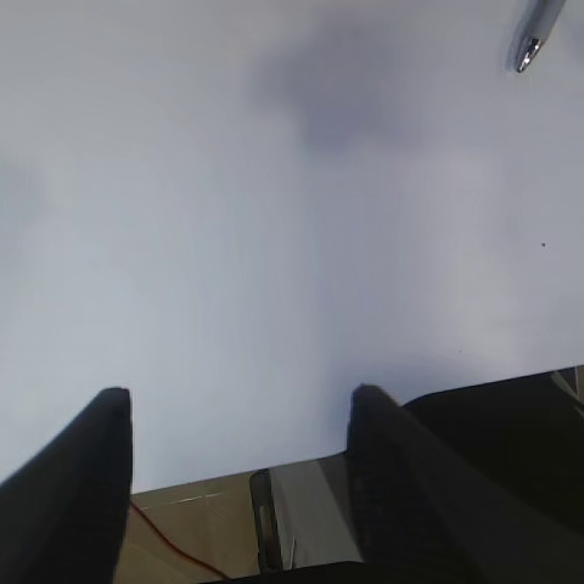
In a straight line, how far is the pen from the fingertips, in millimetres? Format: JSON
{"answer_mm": 284}
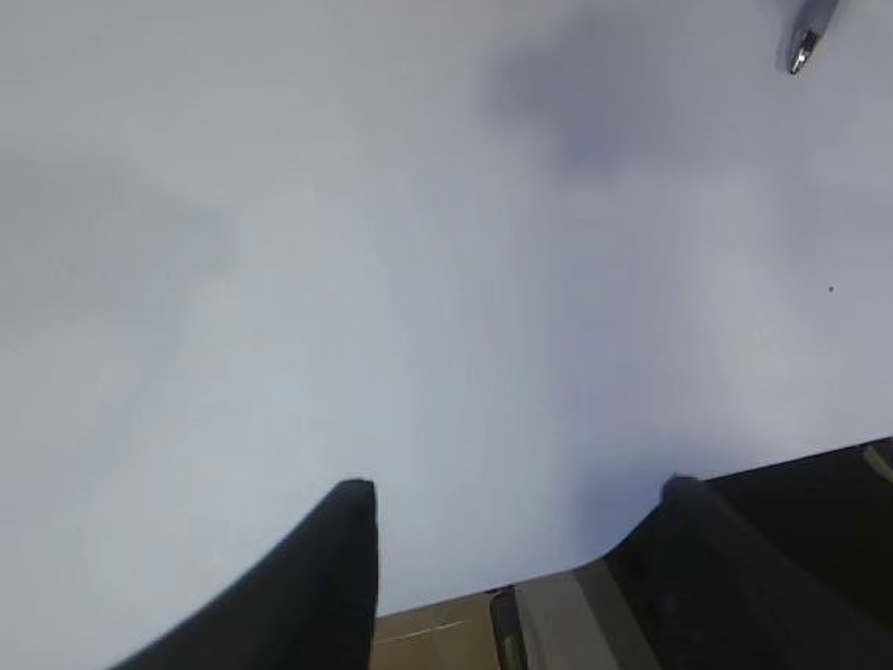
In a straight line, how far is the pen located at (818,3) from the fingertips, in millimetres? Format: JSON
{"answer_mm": 281}
